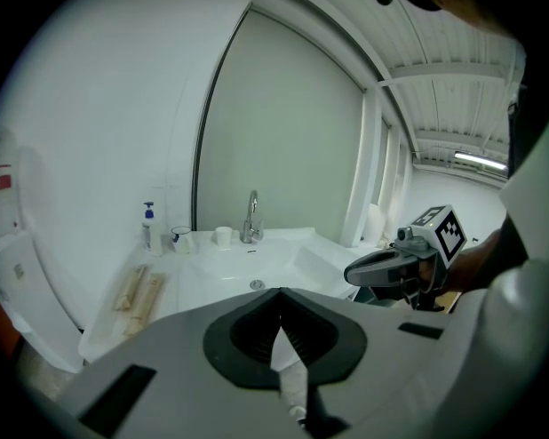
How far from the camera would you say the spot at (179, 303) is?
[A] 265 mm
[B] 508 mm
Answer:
A
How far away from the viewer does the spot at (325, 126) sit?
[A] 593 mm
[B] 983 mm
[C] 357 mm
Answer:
B
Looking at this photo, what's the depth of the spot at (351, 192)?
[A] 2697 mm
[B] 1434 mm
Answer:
B
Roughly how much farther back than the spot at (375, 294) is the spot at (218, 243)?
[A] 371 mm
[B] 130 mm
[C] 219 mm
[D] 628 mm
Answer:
A
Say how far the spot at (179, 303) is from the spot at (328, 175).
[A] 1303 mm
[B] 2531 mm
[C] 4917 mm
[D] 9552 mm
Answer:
A
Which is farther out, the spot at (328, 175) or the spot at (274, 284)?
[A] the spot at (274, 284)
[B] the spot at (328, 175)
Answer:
B
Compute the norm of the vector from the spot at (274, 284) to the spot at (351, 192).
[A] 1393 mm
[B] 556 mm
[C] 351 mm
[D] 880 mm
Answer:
A
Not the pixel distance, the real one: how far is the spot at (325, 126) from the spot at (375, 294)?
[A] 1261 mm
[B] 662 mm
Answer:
A
